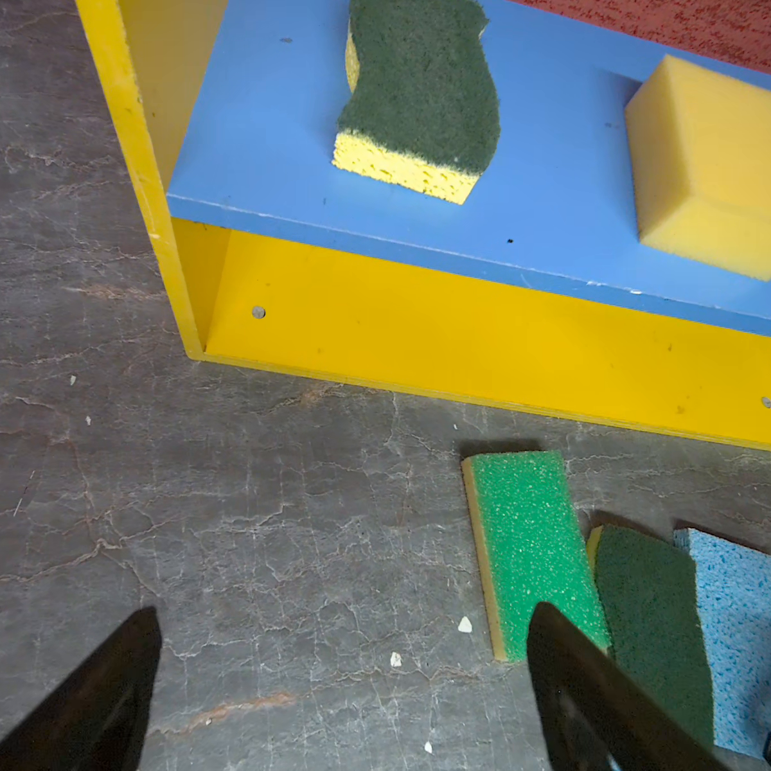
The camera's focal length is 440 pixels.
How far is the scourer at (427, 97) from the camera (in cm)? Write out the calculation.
True span ≈ 6.6 cm
Edges: (352, 89), (497, 105)
Span in pixels = √((497 - 352)² + (105 - 89)²) = 146 px
Distance from the camera = focal length · true span / span in pixels = 440 · 6.6 / 146 = 19.9 cm
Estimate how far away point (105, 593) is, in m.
0.24
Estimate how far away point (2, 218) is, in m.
0.32
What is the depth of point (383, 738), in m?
0.24
